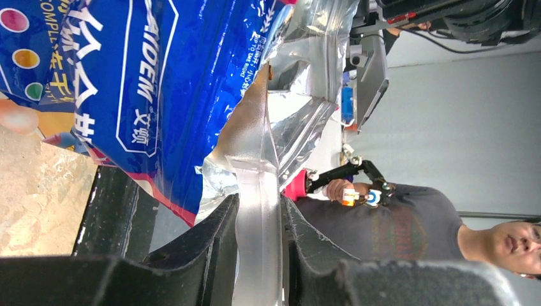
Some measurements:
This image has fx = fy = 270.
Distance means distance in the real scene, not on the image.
A straight line from the point at (464, 108) to the point at (85, 213) would be 11.1 ft long.
Measured from the camera, the point at (495, 197) sits behind the point at (266, 168) by 7.9 ft.
The point at (473, 146) and the point at (85, 213) differ in depth, and the closer of them is the point at (85, 213).
